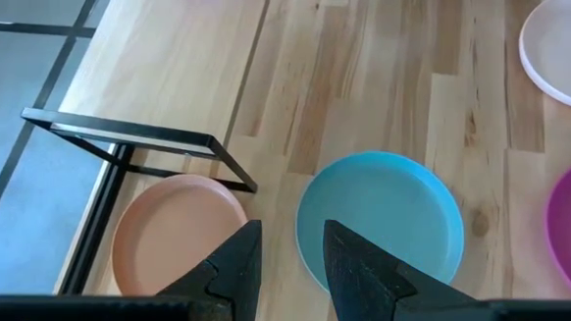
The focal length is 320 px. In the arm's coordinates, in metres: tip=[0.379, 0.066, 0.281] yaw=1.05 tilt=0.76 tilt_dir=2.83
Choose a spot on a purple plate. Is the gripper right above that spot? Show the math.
Purple plate: at (563, 206)
Spot straight below the gripper: (326, 287)
Offset right in the image ≈ 0.264 m
Offset up in the image ≈ 0.080 m
Image right, in the arm's axes = (cos(yaw), sin(yaw)) = (cos(1.05), sin(1.05)) = (0.498, 0.867)
Image up, in the arm's axes = (-sin(yaw), cos(yaw)) = (-0.867, 0.498)
Move = offset right × image right + offset up × image up = 0.264 × (0.498, 0.867) + 0.080 × (-0.867, 0.498) = (0.062, 0.269) m
New position = tip + move = (0.379, 0.066) + (0.062, 0.269) = (0.441, 0.335) m
Distance to move = √(0.062² + 0.269²) = 0.276 m
Lined up (within 0.02 m)? 0.276 ≥ 0.02, so no
